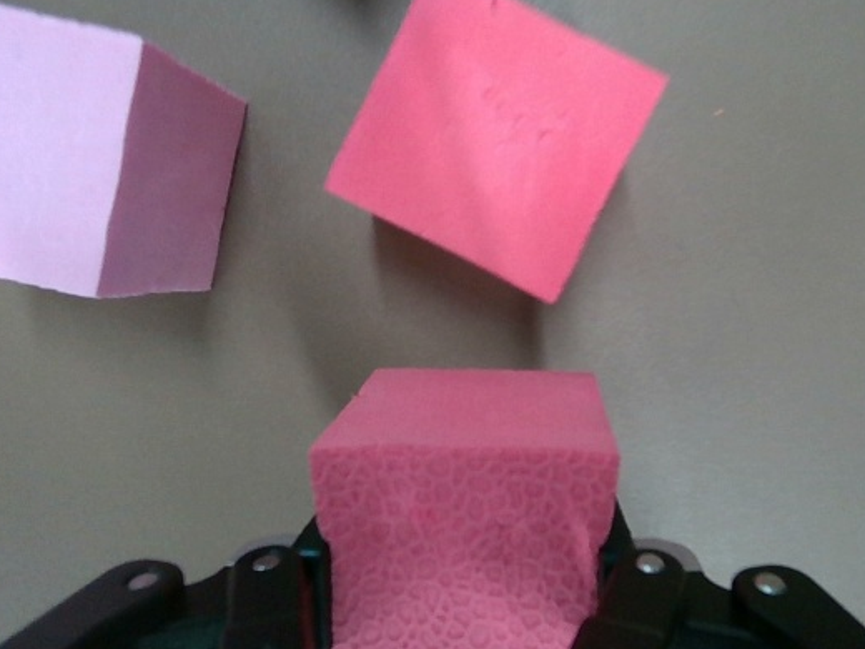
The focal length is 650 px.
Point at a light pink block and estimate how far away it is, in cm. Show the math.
Pixel: (97, 153)
Endpoints: (66, 294), (117, 31)
Size in pixels = √((117 − 66)² + (294 − 31)²) = 268 px
True size ≈ 6.2 cm
Depth = focal length × true size / size in pixels = 650 × 6.2 / 268 = 15.0 cm
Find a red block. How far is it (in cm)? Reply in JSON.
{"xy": [459, 511], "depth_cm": 12.1}
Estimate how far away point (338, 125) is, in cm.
20.7
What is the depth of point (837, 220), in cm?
21.3
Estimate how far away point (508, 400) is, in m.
0.148
